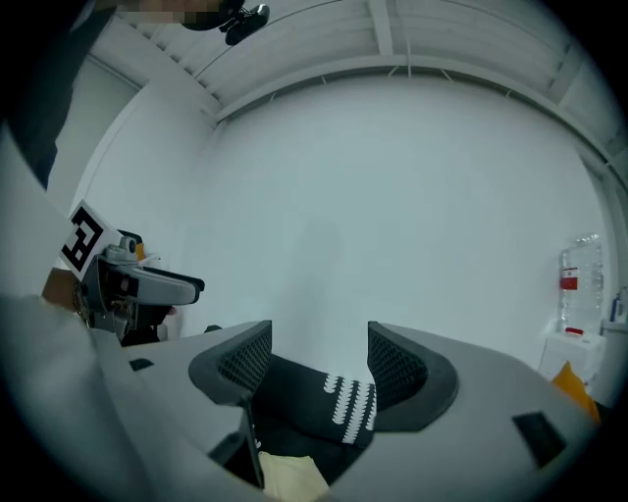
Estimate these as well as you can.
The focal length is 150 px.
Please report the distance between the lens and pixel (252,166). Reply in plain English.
About 92.3 cm.
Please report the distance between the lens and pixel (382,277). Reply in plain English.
About 54.1 cm.
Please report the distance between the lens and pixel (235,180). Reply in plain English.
About 95.5 cm.
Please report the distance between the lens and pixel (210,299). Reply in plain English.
About 83.7 cm.
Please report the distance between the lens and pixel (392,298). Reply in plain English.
About 51.4 cm.
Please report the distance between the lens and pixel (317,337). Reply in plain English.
About 57.6 cm.
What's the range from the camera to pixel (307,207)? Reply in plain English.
About 71.0 cm from the camera.
